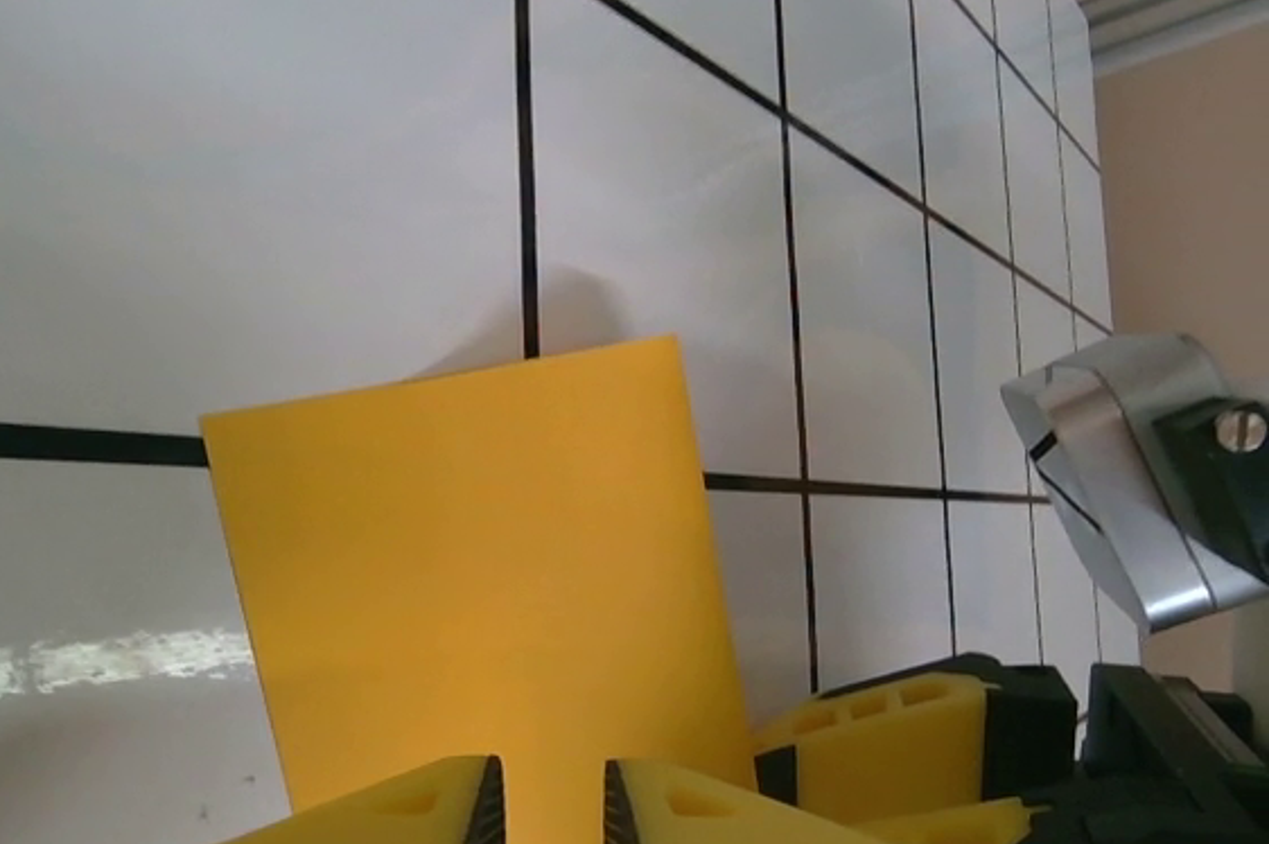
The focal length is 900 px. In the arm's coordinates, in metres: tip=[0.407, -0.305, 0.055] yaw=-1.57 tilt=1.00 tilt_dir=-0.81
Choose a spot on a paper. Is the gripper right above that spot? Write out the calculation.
Paper: pixel (479, 581)
Going straight down, the gripper lands at: (317, 753)
Error right in the picture ≈ 0.026 m
Error up in the picture ≈ 0.025 m
Picture right, in the arm's axes = (cos(yaw), sin(yaw)) = (cos(-1.57), sin(-1.57)) = (0.001, -1.000)
Picture up, in the arm's axes = (-sin(yaw), cos(yaw)) = (1.000, 0.001)
Move = error right * picture right + error up * picture up = 0.026 * (0.001, -1.000) + 0.025 * (1.000, 0.001) = (0.025, -0.026) m
Target = tip + move = (0.407, -0.305) + (0.025, -0.026) = (0.432, -0.331) m
Length of the move = sqrt(0.025^2 + (-0.026)^2) = 0.036 m
Lined up (within 0.02 m)? 0.036 >= 0.02, so no
